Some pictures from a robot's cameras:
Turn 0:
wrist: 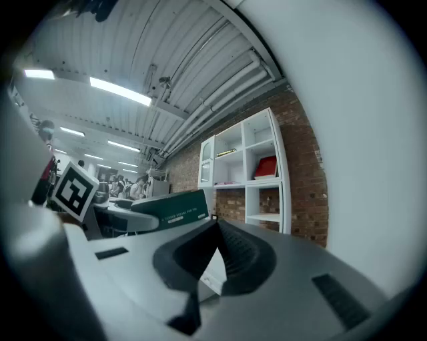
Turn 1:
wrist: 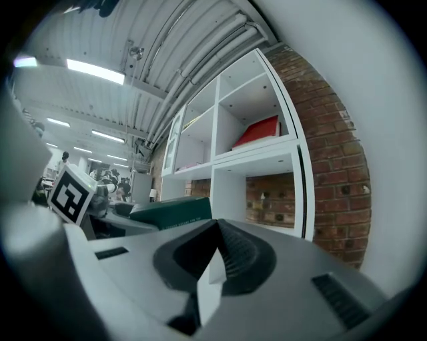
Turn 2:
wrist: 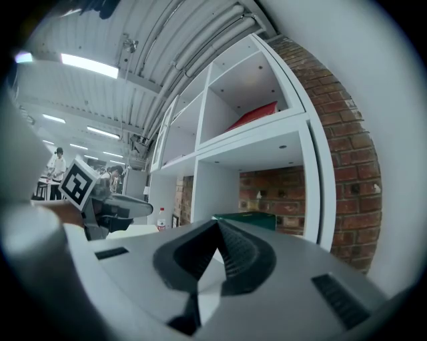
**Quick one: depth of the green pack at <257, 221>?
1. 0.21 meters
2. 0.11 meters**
1.

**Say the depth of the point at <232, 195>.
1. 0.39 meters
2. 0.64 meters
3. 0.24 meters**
1.

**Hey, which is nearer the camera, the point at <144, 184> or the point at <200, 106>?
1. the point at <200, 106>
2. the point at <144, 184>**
1.

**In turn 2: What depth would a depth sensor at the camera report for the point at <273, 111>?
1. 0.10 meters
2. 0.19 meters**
2.

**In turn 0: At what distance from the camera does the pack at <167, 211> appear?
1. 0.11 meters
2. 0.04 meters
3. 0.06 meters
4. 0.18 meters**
4.

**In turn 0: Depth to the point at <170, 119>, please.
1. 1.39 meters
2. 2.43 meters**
2.

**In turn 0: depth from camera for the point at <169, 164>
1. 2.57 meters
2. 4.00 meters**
2.

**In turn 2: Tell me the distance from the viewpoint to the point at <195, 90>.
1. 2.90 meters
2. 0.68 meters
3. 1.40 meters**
2.

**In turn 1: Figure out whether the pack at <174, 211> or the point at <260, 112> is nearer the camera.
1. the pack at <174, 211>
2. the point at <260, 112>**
1.

